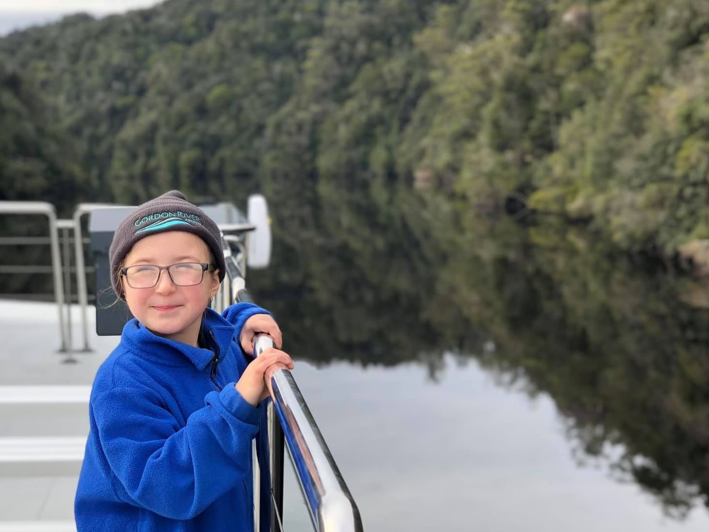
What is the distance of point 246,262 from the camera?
4.58 m

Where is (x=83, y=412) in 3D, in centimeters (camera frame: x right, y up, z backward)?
(-69, -37, -285)

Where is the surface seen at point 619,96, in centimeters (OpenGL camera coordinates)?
(730, 468, -3076)

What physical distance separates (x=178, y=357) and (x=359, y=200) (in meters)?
50.2

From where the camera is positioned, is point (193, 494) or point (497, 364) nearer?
point (193, 494)

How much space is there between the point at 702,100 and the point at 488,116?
60.1ft

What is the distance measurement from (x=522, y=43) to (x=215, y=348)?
41246 mm

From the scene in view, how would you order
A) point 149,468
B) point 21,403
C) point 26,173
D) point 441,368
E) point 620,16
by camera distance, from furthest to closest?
point 26,173
point 620,16
point 441,368
point 21,403
point 149,468

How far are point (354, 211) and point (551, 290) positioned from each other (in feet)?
76.9

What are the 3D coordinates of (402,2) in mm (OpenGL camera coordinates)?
(3190, 17561, -74842)

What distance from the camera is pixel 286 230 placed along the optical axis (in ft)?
128

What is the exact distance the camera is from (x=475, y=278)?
25.6 metres

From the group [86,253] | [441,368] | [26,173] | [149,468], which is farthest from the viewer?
[26,173]

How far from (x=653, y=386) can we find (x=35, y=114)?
36.3 metres

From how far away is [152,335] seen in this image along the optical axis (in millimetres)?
1528

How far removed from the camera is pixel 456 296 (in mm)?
24215

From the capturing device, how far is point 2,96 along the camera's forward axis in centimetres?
4281

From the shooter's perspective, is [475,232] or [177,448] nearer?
[177,448]

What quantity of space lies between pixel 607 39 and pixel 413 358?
1734cm

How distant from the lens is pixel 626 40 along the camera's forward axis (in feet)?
99.5

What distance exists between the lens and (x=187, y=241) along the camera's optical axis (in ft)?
5.19

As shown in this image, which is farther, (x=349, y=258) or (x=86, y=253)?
(x=349, y=258)

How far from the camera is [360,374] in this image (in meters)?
17.8
